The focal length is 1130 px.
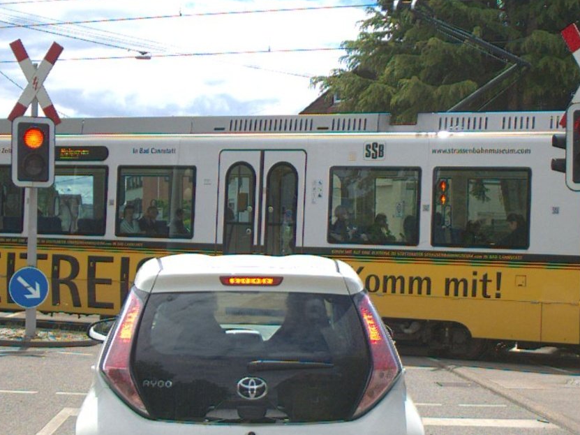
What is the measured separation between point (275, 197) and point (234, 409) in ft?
44.5

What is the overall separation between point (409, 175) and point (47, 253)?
663cm

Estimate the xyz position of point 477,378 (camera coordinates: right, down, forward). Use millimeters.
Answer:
(2360, 1935, 14217)

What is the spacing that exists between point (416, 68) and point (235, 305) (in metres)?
22.1

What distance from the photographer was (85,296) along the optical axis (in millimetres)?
19587

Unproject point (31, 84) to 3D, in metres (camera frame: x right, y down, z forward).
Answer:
(-3.93, -1.93, 17.07)

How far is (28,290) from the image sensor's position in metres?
17.0

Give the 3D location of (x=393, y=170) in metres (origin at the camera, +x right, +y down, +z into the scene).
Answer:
(1.62, -0.69, 17.73)

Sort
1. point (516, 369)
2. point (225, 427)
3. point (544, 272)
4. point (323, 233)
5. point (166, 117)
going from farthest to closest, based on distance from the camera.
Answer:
point (166, 117) → point (323, 233) → point (544, 272) → point (516, 369) → point (225, 427)

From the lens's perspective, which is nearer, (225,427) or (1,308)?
(225,427)

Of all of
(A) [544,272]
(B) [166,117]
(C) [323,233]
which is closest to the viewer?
(A) [544,272]

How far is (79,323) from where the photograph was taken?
2204 centimetres

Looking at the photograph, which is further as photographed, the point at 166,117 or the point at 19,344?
the point at 166,117

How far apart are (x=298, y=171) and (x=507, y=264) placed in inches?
144

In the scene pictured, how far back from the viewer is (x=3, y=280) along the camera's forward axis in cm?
2017

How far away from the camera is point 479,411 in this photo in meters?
11.2

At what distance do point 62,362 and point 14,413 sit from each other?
4.44 m

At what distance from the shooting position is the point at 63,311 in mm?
19749

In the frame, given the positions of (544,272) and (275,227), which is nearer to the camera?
(544,272)

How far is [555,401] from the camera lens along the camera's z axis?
11.9 m

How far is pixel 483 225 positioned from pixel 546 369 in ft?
7.83

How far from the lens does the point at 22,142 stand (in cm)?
1678

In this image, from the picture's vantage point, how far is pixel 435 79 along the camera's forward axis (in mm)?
26052
